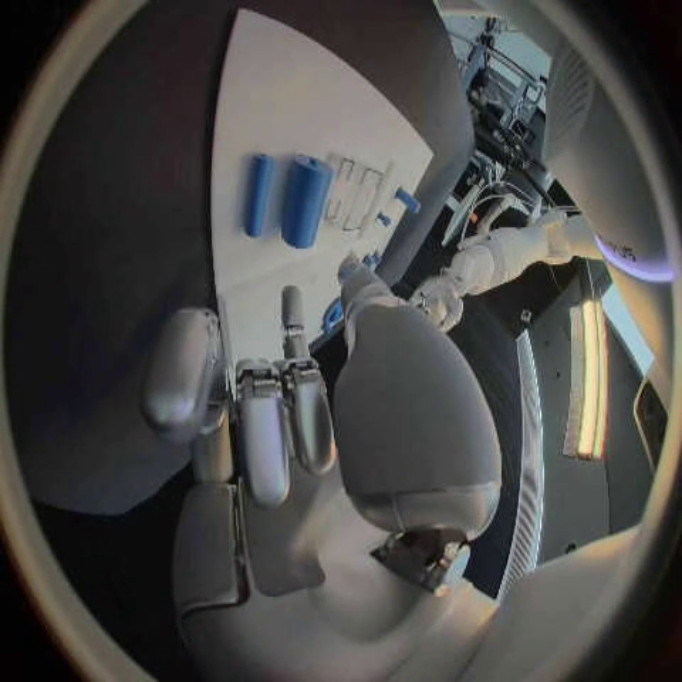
From the camera, how far is the spot at pixel (291, 279)? 23.2 cm
Tell me which of the spot at pixel (348, 188) and the spot at pixel (313, 206) is more distant from the lens. The spot at pixel (348, 188)
Compared with the spot at pixel (323, 269), is the spot at pixel (287, 247) closer to the camera? Yep
Give me the range from the camera to the spot at pixel (323, 186). 12.6 cm
How far into the scene is the spot at pixel (166, 283), counting from the camera? 10.7 cm
Straight-line distance, the spot at pixel (323, 186) to the spot at pixel (287, 247)? 7.7 cm
The spot at pixel (348, 188) from the spot at pixel (313, 206), distance? 6.7 cm
